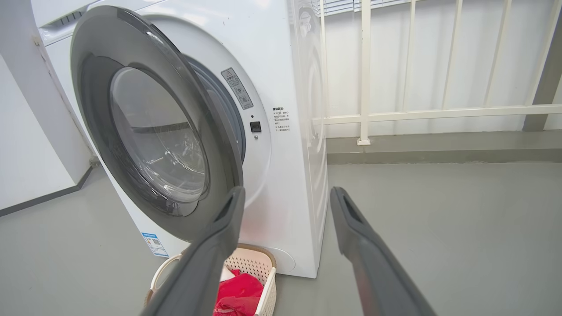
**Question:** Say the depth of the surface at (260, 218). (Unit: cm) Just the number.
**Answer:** 52.4

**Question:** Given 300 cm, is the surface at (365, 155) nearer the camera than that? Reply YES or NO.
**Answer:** YES

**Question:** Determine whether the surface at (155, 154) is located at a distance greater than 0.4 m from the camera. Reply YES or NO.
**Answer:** YES

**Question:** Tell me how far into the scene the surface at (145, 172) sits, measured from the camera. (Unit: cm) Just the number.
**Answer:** 56.7

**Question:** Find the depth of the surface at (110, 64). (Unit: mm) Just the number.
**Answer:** 419

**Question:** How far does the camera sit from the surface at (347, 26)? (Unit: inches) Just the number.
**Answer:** 41.2

